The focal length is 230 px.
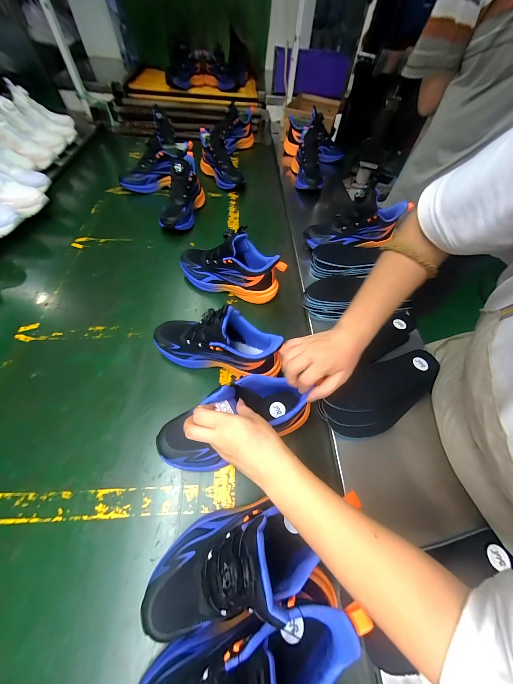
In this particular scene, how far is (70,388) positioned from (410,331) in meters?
0.691

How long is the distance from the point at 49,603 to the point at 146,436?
0.678ft

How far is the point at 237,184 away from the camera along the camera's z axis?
0.829m

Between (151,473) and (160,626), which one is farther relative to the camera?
(151,473)

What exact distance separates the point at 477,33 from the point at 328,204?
2.368ft

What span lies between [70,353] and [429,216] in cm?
62.4

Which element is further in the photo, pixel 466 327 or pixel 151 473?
pixel 466 327

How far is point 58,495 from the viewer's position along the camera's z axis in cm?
33.9

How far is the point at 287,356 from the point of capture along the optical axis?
12.51 inches

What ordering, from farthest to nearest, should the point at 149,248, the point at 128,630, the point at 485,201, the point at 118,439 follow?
the point at 149,248
the point at 118,439
the point at 128,630
the point at 485,201

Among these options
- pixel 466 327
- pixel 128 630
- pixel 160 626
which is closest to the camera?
pixel 160 626

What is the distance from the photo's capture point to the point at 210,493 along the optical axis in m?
0.346

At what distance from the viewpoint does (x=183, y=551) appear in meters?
0.278

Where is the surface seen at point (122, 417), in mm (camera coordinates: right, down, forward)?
(-237, 134, 404)

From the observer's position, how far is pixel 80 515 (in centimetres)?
32.6

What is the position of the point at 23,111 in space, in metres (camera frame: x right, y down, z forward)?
(-0.900, -0.889, 0.884)

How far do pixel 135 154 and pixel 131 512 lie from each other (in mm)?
1336

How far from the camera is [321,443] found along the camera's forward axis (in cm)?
38.8

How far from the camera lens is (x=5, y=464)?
0.359 m

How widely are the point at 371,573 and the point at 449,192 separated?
1.127ft

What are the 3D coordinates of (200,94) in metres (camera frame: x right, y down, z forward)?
(-0.345, -1.514, 1.401)

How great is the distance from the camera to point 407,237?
0.279 meters
